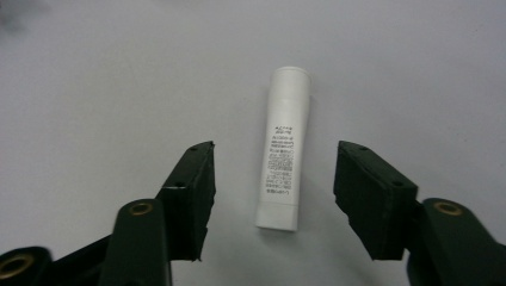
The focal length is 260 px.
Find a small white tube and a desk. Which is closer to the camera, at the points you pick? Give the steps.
Small white tube: pixel (284, 148), depth ≈ 13.3 cm
Desk: pixel (118, 76), depth ≈ 19.5 cm
Compare the depths: 13.3 < 19.5
Closer to the camera: small white tube
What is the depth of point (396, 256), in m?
0.07
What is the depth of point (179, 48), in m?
0.20
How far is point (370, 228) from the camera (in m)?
0.08
